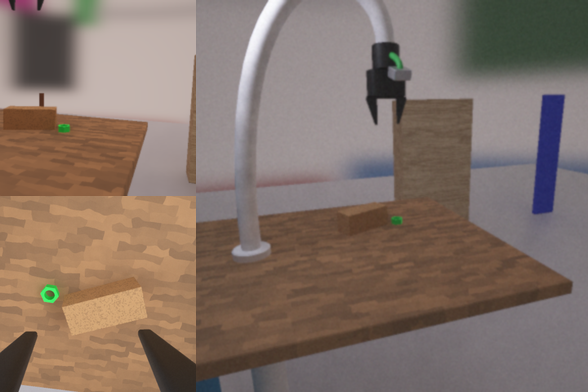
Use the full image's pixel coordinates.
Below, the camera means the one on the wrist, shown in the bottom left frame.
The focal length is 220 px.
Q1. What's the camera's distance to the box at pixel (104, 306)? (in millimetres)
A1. 392 millimetres

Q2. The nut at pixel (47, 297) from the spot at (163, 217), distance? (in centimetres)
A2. 26.8 centimetres

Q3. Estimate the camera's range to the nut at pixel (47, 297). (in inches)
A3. 17.1 inches

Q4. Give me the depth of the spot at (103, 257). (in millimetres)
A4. 421 millimetres

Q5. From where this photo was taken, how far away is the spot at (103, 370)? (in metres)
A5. 0.522 metres

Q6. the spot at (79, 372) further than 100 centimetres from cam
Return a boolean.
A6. false

